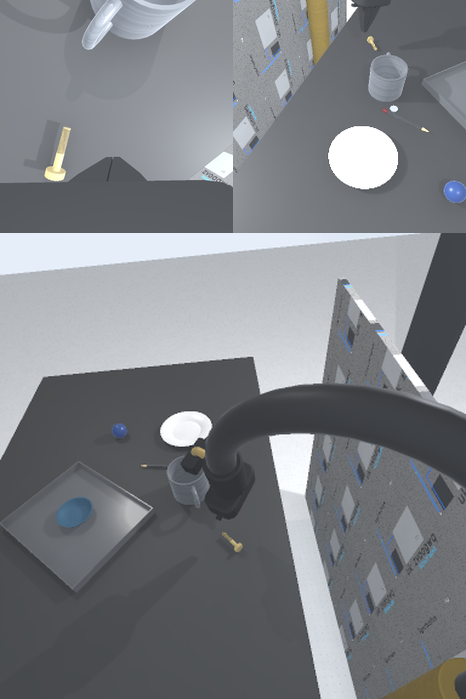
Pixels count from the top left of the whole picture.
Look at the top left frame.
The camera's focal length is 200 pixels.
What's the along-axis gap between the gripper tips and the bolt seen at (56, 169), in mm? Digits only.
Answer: 45
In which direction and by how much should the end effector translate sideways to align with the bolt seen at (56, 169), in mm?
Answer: 58 left
